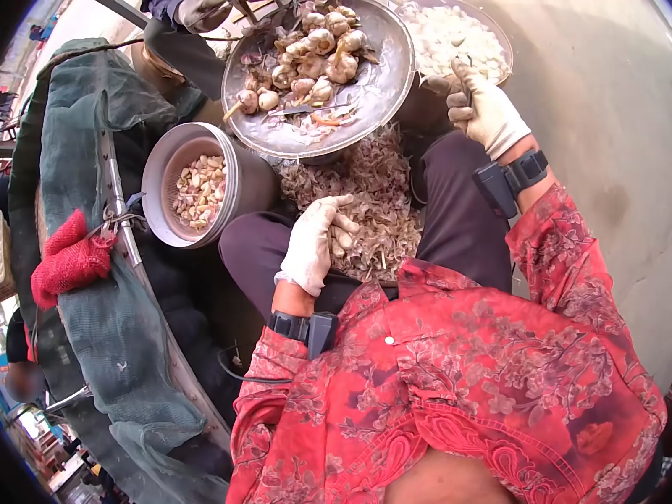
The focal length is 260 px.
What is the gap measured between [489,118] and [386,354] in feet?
0.966

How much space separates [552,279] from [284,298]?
352 mm

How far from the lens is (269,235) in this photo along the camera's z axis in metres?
0.428

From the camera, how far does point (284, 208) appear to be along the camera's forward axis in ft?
2.743

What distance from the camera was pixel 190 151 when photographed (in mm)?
593

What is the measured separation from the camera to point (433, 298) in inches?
11.73

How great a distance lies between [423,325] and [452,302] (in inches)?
1.97

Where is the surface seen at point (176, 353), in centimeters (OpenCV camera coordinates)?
(-32.4, 20.7, 42.1)

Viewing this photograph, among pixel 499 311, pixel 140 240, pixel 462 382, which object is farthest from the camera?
pixel 140 240

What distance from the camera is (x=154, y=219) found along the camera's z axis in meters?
0.577

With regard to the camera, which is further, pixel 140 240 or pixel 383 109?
pixel 140 240

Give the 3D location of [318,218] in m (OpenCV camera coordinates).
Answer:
(-0.024, -0.046, 0.352)

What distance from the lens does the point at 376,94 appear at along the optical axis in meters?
0.415

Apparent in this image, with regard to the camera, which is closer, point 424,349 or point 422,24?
point 424,349

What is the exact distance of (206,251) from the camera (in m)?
0.780

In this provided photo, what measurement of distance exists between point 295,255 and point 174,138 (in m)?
0.519

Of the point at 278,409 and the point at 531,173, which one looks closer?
the point at 531,173

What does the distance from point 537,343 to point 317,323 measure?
26.4 cm

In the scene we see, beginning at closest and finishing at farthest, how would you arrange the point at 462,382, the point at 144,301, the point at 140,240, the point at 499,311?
the point at 462,382 → the point at 499,311 → the point at 144,301 → the point at 140,240

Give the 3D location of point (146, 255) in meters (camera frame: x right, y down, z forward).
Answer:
(-0.449, 0.014, 0.488)

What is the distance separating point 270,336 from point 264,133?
1.271ft

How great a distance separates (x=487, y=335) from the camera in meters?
0.225

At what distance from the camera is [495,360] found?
0.199 m
